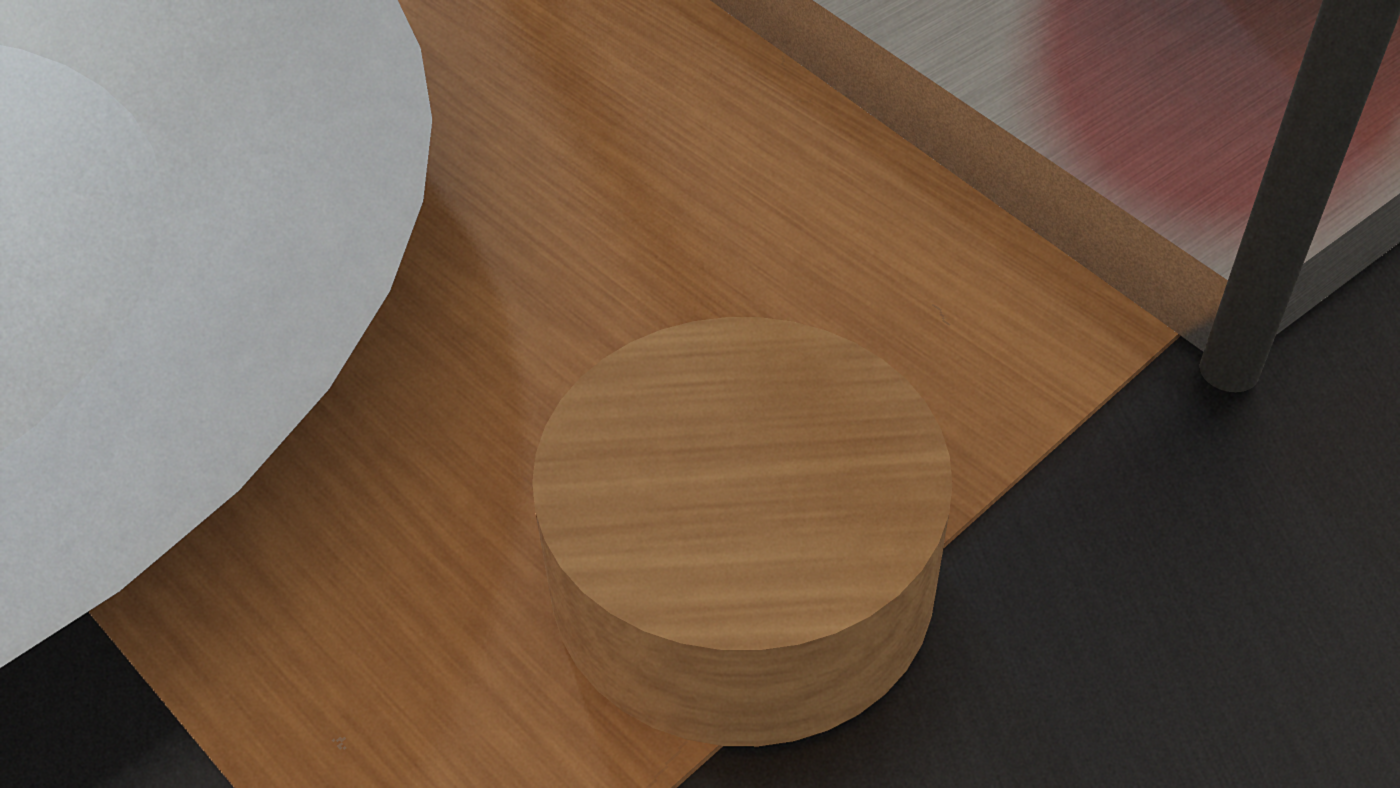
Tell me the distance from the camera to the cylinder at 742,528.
17.5 cm.
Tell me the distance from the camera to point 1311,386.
21.6 cm.
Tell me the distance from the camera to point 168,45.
25.8 cm.
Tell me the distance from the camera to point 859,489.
17.8 cm.
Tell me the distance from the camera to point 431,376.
22.0 cm.
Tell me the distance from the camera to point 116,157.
24.7 cm.
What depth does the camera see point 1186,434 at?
21.1 cm.
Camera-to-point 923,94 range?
24.1 cm.
